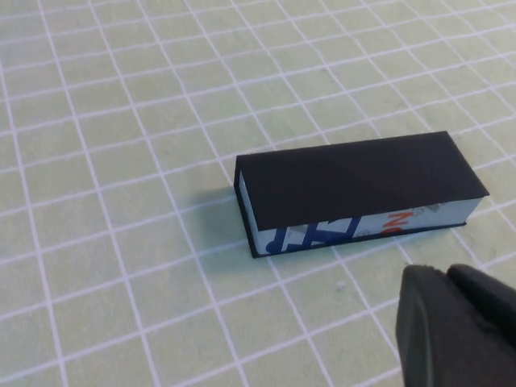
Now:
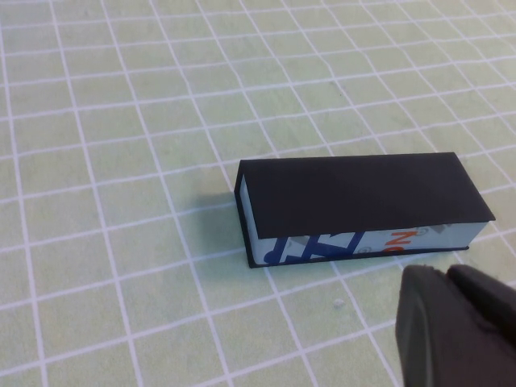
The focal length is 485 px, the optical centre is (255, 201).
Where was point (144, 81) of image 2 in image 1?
[139, 83]
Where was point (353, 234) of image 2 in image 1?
[350, 219]
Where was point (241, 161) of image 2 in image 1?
[237, 157]
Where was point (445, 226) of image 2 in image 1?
[440, 205]
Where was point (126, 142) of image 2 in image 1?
[126, 145]
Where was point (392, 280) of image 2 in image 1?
[391, 259]
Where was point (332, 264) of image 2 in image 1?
[333, 248]
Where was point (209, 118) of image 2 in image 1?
[204, 115]
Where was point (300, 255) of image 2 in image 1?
[300, 242]
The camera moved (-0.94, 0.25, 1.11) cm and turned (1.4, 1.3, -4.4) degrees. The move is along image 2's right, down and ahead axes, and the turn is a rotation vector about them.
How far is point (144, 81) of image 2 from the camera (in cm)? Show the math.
In image 1: (139, 83)
Lens distortion: small
With the camera's turn undone = (139, 83) rotated by (-1.4, -1.3, 4.4) degrees = (137, 86)
Shift in x = 137 - 144 = -7 px, too small to triangulate
Depth ≈ 44.0 cm
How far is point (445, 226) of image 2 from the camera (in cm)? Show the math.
In image 1: (440, 205)
Lens distortion: small
With the camera's turn undone = (440, 205) rotated by (-1.4, -1.3, 4.4) degrees = (426, 230)
Shift in x = 426 - 445 = -19 px
Pixels from centre = 426 - 255 = 171 px
Depth = (focal length * move right - pixels from centre * move ahead) / shift = (485 * (-0.94) - 171 * 1.11) / (-19) = (-455.9 - 189.81) / (-19) = -645.71 / (-19) = 34.0 cm
